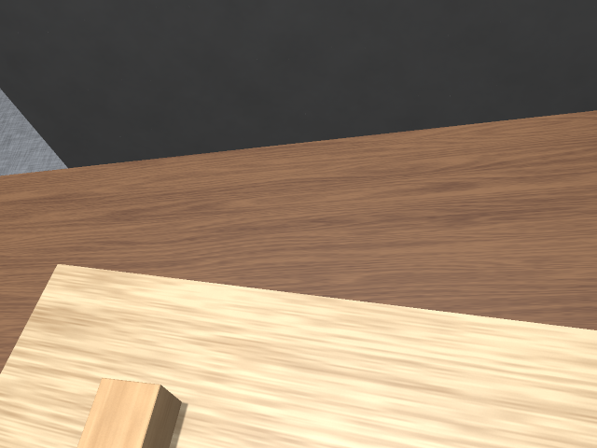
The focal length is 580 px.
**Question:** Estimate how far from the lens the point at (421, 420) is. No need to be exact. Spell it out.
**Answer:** Thirty-four centimetres

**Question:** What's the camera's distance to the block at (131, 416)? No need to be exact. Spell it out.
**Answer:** Thirty-four centimetres

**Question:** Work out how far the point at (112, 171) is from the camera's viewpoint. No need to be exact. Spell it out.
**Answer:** Fifty-two centimetres

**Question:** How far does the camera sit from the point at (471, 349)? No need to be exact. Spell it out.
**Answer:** Thirty-five centimetres

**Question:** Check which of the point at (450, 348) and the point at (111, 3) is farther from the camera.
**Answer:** The point at (111, 3)

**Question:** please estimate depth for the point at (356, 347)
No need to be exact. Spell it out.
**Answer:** Thirty-seven centimetres

